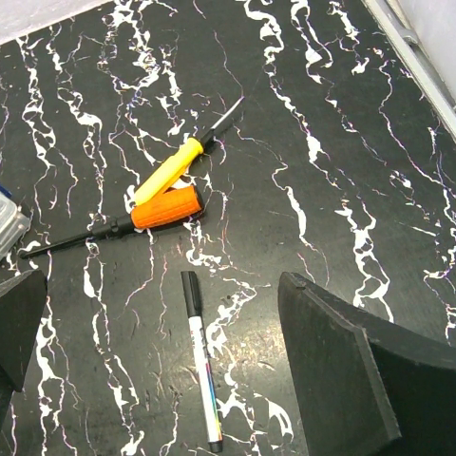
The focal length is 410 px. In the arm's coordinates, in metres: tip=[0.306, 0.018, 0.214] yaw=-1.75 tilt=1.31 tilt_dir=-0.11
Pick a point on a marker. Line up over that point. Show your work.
Marker: at (201, 376)
Where the gripper would land: (230, 356)
Offset right in the image ≈ -0.022 m
Offset up in the image ≈ -0.015 m
Image right, in the arm's axes = (cos(yaw), sin(yaw)) = (cos(-1.75), sin(-1.75)) = (-0.178, -0.984)
Image up, in the arm's axes = (-sin(yaw), cos(yaw)) = (0.984, -0.178)
Move = offset right × image right + offset up × image up = -0.022 × (-0.178, -0.984) + (-0.015) × (0.984, -0.178) = (-0.011, 0.024) m
Target = tip + move = (0.306, 0.018) + (-0.011, 0.024) = (0.295, 0.042) m
Distance to move = √((-0.011)² + 0.024²) = 0.026 m
Lined up to begin with (within 0.02 m)? 0.026 ≥ 0.02, so no
